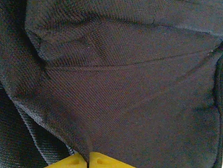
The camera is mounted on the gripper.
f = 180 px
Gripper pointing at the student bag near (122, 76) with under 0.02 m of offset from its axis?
no
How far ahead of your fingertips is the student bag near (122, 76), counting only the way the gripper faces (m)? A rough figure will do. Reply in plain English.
0.07 m from the fingertips.
